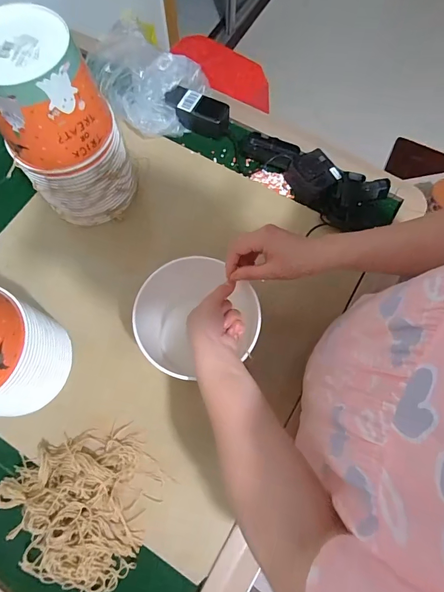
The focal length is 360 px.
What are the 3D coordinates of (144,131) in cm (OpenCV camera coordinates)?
(-15.1, -32.0, 69.3)

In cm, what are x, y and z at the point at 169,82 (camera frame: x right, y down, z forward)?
(-10.4, -41.8, 70.0)

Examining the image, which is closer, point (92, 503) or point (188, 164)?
point (92, 503)

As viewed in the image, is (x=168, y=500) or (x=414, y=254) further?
(x=168, y=500)

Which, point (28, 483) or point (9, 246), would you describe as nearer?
point (28, 483)

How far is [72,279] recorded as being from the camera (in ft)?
2.110

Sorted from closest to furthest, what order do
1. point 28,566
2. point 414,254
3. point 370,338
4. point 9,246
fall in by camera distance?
point 370,338
point 414,254
point 28,566
point 9,246

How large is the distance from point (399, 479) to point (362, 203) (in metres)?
0.560

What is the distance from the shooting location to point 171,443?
1.785ft

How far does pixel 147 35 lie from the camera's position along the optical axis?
1.089 metres

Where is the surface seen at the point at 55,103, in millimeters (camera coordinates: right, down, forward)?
(-202, -233, 431)

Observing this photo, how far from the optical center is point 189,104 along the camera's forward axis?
0.700 metres

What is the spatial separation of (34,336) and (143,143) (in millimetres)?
420

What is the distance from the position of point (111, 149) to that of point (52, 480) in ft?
1.597

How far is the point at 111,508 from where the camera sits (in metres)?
0.491

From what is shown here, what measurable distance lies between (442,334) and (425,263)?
0.159 metres

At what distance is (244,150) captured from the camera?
71.7 cm

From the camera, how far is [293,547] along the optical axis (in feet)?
0.872

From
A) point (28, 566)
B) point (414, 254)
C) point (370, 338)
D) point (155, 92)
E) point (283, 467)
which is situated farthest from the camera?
point (155, 92)

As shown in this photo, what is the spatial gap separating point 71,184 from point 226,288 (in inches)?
11.39

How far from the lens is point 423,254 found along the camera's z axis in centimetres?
40.0

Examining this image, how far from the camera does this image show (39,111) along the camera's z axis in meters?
0.432

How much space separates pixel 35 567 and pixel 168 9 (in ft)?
9.085
